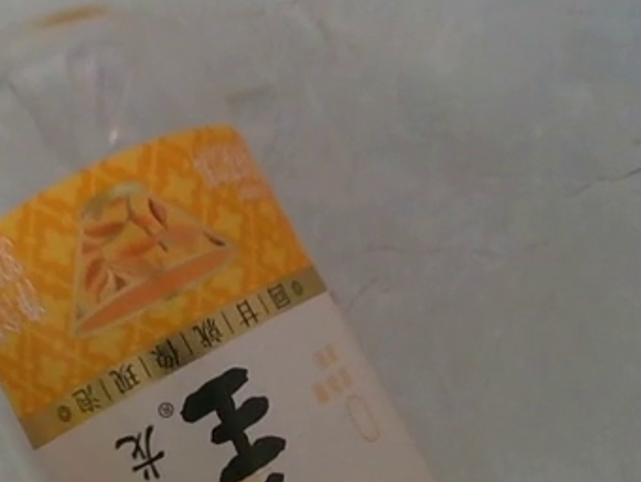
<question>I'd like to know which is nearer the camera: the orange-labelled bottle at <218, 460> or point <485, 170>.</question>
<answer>the orange-labelled bottle at <218, 460></answer>
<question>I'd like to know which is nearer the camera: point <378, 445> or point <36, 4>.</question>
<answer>point <378, 445></answer>
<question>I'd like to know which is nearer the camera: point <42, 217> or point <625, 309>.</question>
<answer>point <42, 217></answer>
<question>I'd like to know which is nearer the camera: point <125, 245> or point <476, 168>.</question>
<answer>point <125, 245></answer>
